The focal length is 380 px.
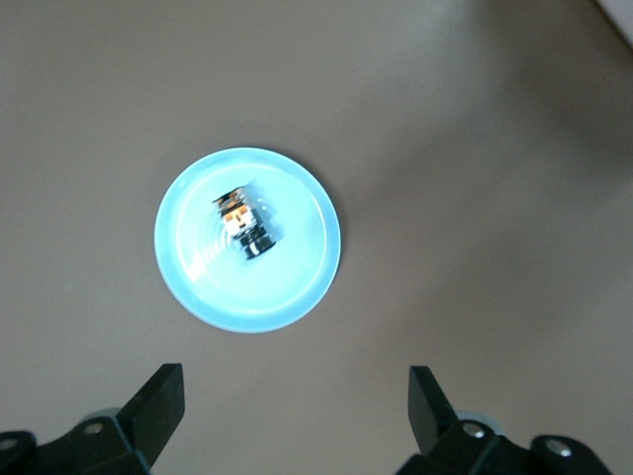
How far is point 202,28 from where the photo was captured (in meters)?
0.367

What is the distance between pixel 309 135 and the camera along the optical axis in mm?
383

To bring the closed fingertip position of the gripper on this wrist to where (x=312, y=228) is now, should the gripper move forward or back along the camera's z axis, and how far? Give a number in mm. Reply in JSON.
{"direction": "forward", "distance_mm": 225}

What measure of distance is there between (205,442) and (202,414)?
0.118 feet

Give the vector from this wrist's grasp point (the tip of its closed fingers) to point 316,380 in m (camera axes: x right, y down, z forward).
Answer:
(0.007, 0.091, 0.258)

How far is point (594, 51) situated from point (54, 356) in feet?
2.104

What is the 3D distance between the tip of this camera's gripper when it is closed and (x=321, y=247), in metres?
0.235

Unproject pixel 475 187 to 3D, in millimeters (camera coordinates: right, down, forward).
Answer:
(159, -55, 390)

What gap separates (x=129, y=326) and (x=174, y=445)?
14.9 cm

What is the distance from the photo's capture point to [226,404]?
0.426 meters

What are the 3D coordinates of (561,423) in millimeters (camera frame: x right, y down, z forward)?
(274, 205, 431)

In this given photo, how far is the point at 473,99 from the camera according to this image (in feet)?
1.237

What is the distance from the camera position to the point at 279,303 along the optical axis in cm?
40.1

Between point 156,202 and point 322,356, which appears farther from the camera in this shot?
point 322,356

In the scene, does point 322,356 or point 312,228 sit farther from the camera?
point 322,356

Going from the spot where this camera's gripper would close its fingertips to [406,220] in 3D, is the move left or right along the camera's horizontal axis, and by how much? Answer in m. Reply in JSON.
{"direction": "right", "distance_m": 0.100}

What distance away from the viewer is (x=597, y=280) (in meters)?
0.405

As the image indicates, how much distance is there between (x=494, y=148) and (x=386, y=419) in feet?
1.027

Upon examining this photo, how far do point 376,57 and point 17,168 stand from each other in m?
0.378

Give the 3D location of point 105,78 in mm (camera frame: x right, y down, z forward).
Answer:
(-211, -160, 374)

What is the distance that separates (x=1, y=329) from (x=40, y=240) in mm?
110

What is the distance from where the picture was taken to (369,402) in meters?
0.426

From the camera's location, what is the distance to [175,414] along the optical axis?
144 millimetres

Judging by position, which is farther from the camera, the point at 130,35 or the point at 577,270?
the point at 577,270

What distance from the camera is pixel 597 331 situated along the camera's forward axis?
16.30 inches
